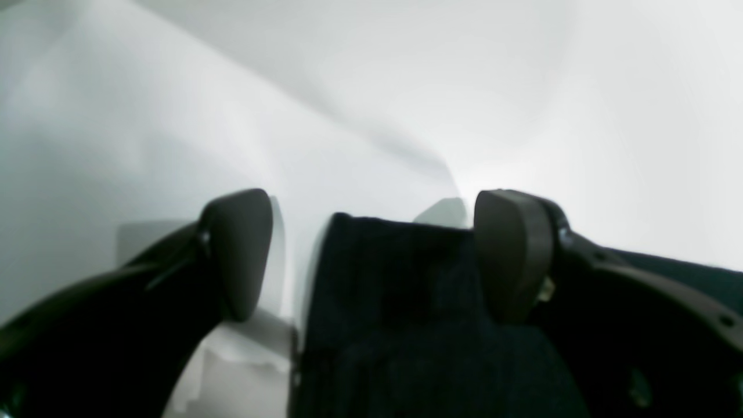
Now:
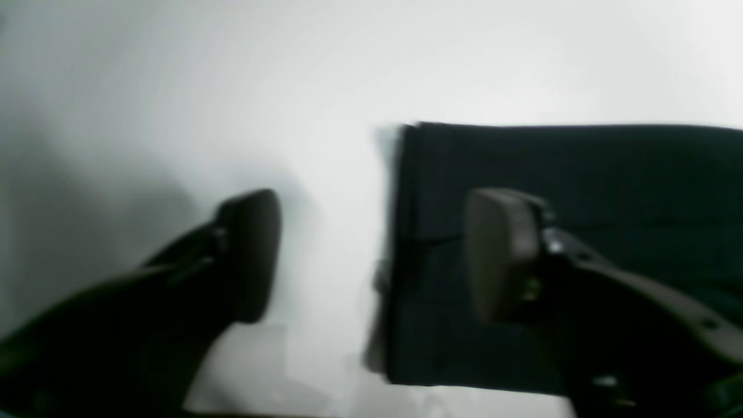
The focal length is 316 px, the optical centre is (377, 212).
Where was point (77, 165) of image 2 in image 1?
out of view
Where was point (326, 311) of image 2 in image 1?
out of view
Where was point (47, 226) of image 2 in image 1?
out of view
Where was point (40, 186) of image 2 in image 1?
out of view
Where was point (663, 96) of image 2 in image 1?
out of view
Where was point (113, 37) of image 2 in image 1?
out of view
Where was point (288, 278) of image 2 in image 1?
out of view
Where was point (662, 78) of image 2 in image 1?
out of view
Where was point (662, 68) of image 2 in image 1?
out of view
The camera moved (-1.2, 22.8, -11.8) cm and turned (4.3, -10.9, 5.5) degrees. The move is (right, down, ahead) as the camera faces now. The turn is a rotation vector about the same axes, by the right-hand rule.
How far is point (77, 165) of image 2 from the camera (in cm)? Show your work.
Same point in image 1: out of view, so can't triangulate
Depth by eye: about 26.3 cm
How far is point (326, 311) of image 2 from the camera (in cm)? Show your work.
Same point in image 1: out of view, so can't triangulate
Depth by eye: about 22.4 cm
